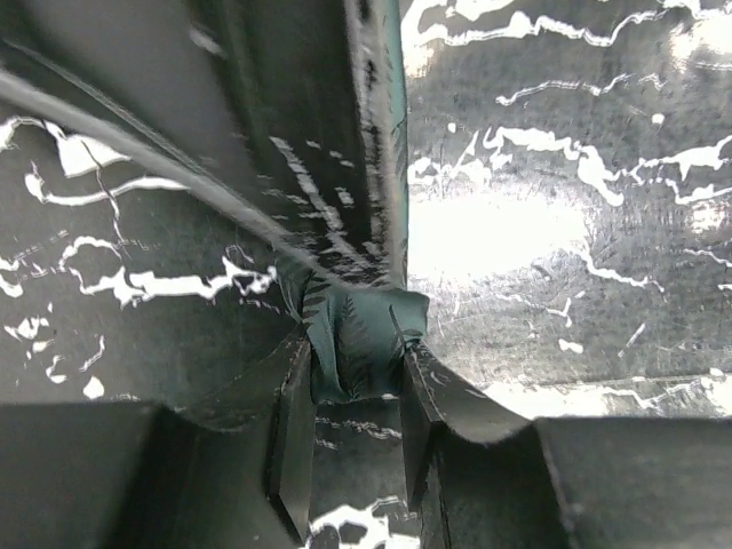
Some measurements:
point (302, 174) range from camera:
8 centimetres
estimated depth of point (23, 216):
15 centimetres
depth reading for point (711, 71):
16 centimetres
point (379, 503) depth (from camera):
16 centimetres
